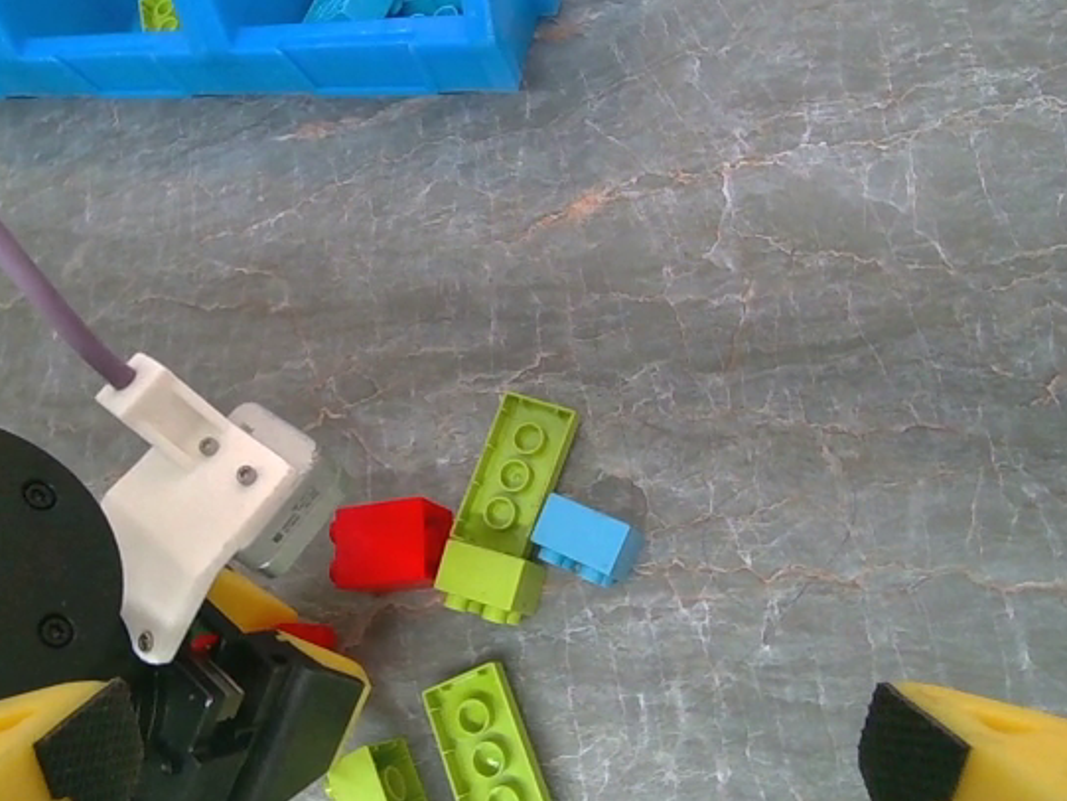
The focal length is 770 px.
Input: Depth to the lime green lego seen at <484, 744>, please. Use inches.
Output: 11.2
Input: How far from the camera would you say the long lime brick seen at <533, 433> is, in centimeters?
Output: 31.4
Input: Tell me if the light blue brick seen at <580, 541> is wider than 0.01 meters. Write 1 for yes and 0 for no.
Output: 1
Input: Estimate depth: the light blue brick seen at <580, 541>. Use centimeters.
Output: 27.3
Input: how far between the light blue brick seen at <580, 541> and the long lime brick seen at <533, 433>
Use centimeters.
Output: 5.8
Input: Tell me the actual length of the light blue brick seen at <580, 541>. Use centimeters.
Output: 3.8
